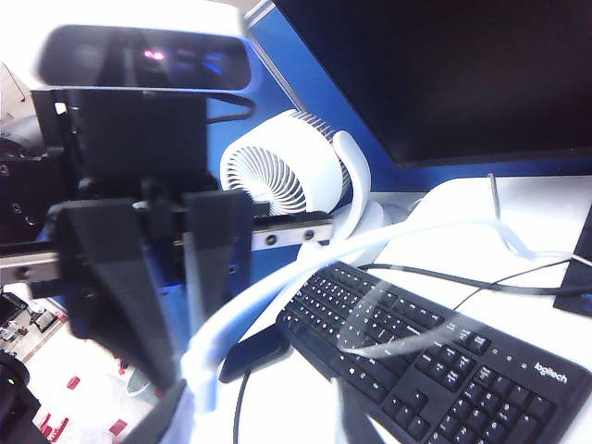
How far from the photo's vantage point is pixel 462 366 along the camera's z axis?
422 mm

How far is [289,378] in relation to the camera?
0.604 m

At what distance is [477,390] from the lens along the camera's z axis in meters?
0.394

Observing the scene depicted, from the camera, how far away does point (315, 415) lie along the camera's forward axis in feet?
1.717

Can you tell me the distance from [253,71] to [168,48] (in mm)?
33

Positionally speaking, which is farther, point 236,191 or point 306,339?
point 306,339

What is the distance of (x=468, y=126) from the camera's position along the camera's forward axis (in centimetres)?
41.4

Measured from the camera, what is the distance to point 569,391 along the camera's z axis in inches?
13.82

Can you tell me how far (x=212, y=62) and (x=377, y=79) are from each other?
0.325 m

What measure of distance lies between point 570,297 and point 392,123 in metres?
0.257

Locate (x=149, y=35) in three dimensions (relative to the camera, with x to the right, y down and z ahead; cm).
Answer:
(-4.9, -6.0, 13.6)

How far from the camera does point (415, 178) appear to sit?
0.793 metres

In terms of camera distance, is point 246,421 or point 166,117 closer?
point 166,117

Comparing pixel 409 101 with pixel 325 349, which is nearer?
pixel 409 101

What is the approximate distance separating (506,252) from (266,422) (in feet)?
1.261

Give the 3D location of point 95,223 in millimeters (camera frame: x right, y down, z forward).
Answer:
(-74, 1, 152)

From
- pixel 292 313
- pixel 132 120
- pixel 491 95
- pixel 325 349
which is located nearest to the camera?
pixel 132 120

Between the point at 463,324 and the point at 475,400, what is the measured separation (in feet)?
0.291

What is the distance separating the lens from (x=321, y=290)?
67.6cm

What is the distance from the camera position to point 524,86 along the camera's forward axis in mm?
338

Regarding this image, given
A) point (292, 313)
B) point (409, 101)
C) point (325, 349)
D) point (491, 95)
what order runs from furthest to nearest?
point (292, 313) → point (325, 349) → point (409, 101) → point (491, 95)

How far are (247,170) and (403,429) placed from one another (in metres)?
0.450

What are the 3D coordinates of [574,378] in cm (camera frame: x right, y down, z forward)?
(23.1, 13.4, 35.6)
